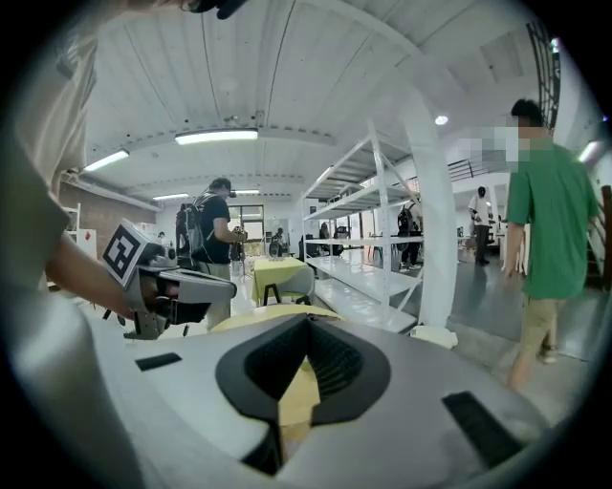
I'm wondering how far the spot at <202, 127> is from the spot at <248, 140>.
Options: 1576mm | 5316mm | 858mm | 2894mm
858mm
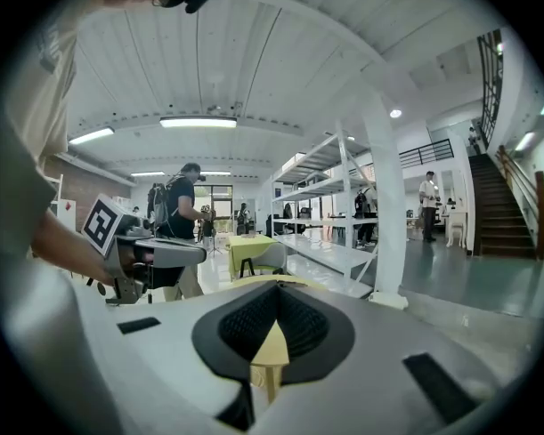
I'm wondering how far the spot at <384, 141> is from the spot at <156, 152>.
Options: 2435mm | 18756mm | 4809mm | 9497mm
4809mm
